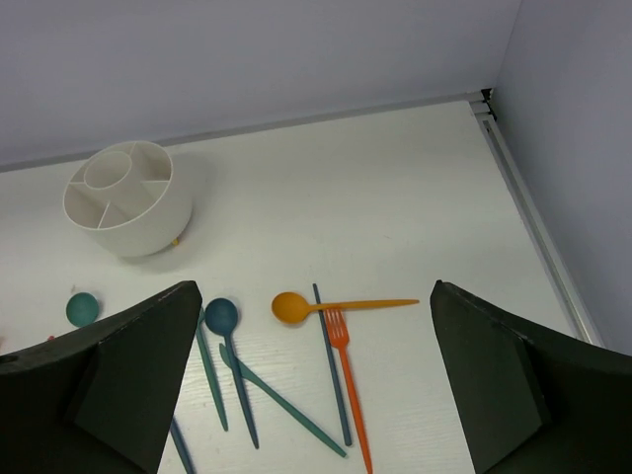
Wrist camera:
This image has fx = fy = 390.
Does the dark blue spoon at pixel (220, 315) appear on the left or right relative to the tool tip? left
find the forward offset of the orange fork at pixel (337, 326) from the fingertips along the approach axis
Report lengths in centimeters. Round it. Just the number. 14
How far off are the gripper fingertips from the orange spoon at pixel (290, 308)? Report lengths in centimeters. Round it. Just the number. 33
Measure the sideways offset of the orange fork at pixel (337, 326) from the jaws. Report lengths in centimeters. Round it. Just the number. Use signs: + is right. 3
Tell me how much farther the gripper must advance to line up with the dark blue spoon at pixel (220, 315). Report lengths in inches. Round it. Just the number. 6
